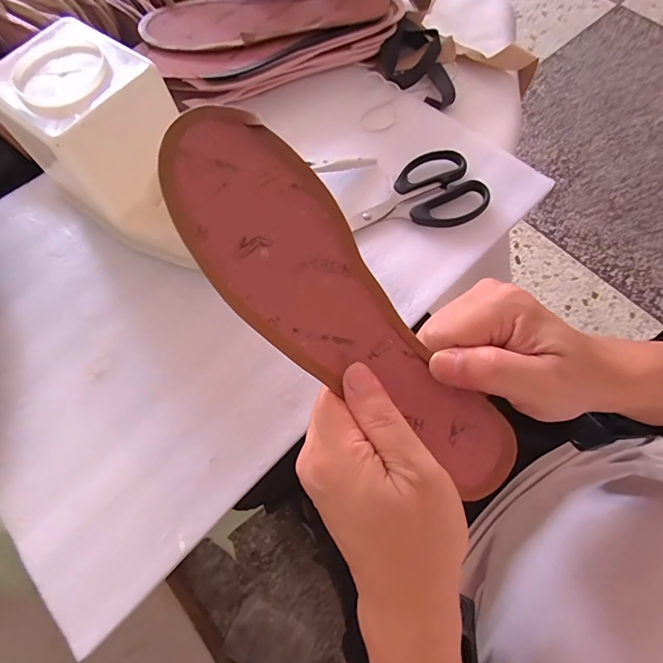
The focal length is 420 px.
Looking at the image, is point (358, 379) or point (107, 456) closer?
point (358, 379)

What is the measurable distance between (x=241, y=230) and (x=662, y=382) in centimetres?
26.6

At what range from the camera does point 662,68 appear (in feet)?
4.385

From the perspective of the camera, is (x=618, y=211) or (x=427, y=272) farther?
(x=618, y=211)

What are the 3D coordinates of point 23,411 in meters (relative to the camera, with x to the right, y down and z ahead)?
(-0.243, 0.063, 0.332)

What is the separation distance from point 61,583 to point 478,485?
277 mm

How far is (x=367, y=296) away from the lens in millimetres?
230

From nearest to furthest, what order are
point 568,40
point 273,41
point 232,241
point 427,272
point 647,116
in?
point 232,241, point 427,272, point 273,41, point 647,116, point 568,40

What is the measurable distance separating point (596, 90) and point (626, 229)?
0.528 meters

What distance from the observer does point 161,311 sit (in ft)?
1.120

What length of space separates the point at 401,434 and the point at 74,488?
0.243 metres

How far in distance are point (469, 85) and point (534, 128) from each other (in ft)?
3.500

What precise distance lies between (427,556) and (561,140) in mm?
1449

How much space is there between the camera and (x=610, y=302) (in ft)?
3.529

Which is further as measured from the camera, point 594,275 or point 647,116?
point 647,116

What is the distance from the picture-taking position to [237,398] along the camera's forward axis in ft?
1.027

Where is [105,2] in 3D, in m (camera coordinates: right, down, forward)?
(-0.238, -0.347, 0.444)

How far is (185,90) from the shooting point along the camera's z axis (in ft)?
1.372

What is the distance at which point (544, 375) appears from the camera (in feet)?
0.713

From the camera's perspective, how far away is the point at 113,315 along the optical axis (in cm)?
35.0

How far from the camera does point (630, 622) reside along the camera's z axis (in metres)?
0.247

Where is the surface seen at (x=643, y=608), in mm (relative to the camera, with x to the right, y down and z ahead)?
(183, 163, 247)

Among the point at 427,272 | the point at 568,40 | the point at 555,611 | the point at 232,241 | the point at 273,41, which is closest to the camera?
the point at 232,241
